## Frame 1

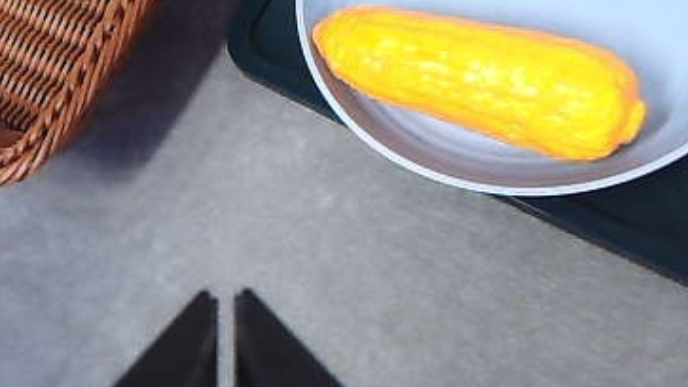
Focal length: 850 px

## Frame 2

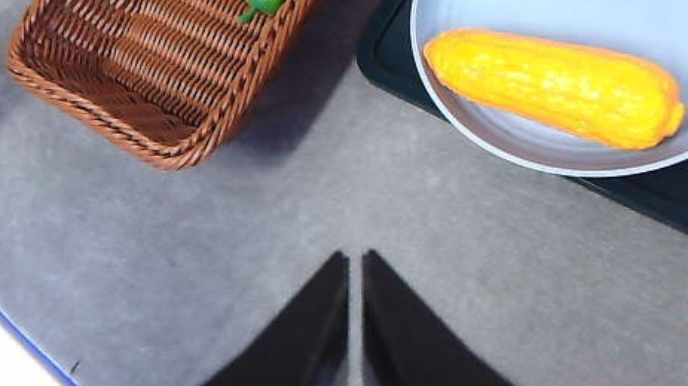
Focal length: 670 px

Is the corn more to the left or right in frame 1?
right
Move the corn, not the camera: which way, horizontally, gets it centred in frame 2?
left
